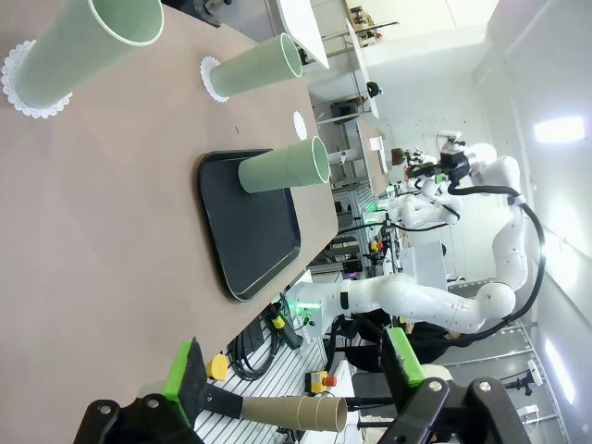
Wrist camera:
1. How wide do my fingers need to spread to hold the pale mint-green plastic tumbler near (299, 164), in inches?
approximately 3 inches
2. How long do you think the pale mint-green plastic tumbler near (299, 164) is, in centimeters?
approximately 17 centimeters
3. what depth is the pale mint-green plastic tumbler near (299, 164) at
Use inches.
approximately 22 inches
